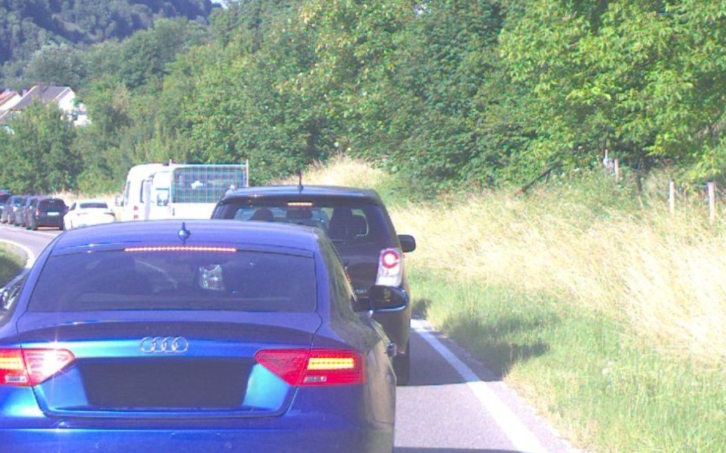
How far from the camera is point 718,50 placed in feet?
136

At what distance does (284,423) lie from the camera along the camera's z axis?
10.5 m

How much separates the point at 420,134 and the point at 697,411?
61.6 metres

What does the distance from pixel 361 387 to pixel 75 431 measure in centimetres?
113

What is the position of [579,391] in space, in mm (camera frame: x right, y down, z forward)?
(1566, 1188, 19820)

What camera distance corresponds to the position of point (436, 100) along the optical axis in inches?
2826

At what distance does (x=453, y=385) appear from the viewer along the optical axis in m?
22.1

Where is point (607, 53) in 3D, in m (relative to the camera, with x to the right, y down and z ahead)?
(3.97, -2.79, 44.63)

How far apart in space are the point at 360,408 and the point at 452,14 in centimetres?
6020

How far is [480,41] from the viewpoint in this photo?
69.4 meters

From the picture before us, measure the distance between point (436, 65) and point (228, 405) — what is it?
60.0 meters

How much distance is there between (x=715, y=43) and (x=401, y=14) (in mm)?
34312

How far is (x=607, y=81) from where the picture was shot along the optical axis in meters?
48.5

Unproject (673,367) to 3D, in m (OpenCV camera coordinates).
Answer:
(2.40, 1.09, 21.21)

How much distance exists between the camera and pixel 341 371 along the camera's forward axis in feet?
34.9

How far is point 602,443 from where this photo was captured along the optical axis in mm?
16780

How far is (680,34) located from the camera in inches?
1622
